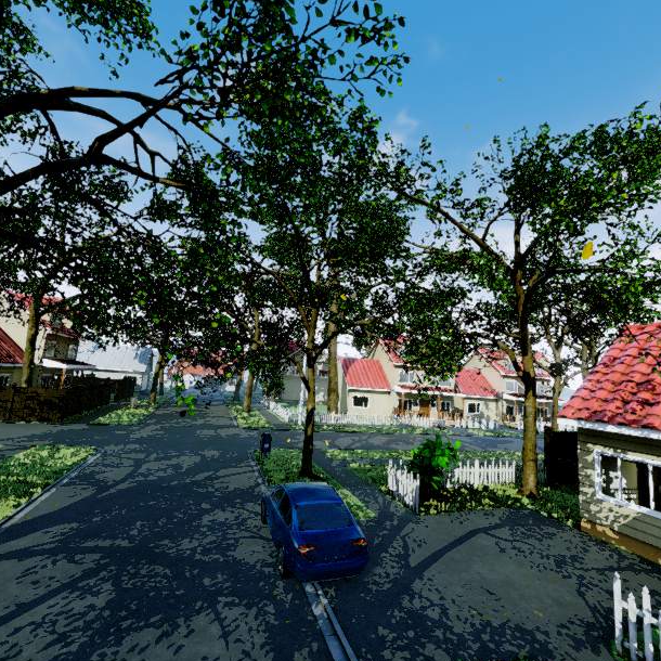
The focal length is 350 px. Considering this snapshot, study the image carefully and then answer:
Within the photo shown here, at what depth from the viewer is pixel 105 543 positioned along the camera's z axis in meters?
8.01

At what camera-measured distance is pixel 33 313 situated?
23865mm

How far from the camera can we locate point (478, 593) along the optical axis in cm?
710

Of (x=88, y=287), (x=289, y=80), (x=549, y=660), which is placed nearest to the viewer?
(x=289, y=80)

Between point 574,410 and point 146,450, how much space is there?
18179 mm

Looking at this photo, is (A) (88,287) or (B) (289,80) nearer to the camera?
(B) (289,80)

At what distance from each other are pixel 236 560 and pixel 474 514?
7639 millimetres

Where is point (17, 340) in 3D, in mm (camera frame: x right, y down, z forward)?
(-26807, 890, 29182)

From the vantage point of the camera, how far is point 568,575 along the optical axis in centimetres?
794

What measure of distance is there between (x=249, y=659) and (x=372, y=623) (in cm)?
216

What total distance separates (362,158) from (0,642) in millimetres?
13556

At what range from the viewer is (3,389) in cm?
2192

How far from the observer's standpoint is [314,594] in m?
6.85

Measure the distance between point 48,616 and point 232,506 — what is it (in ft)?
18.1

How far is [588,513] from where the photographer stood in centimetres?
1058

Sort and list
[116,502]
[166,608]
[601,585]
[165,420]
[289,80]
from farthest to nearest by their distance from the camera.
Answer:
[165,420] > [116,502] > [601,585] > [166,608] > [289,80]

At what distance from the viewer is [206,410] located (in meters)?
36.2

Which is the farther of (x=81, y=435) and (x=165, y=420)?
(x=165, y=420)

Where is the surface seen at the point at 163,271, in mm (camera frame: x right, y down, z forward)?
(-3033, -1066, 6204)

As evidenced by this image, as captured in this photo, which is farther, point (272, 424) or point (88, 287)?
point (272, 424)

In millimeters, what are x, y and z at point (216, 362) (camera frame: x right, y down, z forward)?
(-4884, 1365, 14680)

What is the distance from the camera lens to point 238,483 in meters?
13.1

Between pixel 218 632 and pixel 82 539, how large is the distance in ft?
15.7
